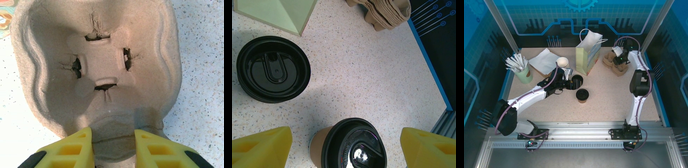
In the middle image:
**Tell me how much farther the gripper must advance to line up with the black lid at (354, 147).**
3.7 centimeters

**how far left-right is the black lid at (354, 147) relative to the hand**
1.0 centimeters to the right

